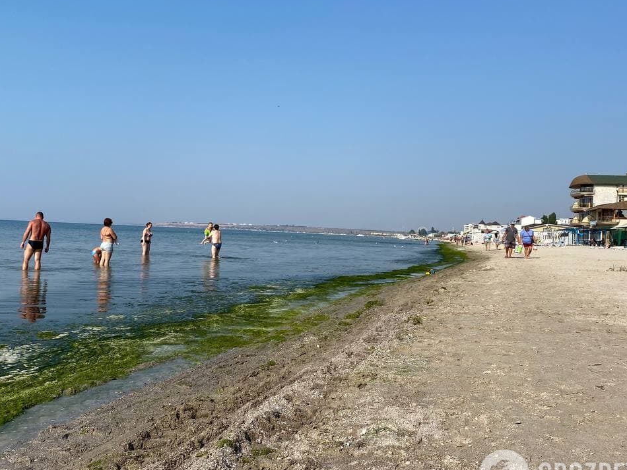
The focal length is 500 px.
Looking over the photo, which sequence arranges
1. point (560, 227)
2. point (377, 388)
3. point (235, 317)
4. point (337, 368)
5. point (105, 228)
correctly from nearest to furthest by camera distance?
point (377, 388) < point (337, 368) < point (235, 317) < point (105, 228) < point (560, 227)

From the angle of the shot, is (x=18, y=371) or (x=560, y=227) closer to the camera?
(x=18, y=371)

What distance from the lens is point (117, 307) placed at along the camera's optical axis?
12.0m

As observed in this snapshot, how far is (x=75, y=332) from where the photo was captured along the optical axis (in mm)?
9206

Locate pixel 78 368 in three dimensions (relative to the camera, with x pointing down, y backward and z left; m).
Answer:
(1.88, -7.01, 3.32)

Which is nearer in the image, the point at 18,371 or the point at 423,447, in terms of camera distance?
the point at 423,447

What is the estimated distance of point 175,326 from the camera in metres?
10.2

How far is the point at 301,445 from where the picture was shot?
381 cm

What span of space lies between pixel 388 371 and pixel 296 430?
1791 millimetres

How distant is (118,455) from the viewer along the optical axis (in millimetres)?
4165

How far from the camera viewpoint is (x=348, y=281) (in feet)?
72.4

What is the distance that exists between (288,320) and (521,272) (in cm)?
1212

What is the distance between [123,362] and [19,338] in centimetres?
255

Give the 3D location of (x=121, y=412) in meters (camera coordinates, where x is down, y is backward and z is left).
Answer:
(1.91, -5.37, 2.06)

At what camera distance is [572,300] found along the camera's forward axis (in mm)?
11200

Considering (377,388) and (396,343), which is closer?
(377,388)

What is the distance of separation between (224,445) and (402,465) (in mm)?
1324

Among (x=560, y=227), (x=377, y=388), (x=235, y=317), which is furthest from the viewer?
(x=560, y=227)

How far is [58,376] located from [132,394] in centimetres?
139

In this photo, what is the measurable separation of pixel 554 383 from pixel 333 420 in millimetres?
2365

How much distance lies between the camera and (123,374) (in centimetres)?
679

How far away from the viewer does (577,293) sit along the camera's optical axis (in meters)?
12.4

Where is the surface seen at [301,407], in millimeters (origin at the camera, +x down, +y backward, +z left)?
(1624, -4738, 112)
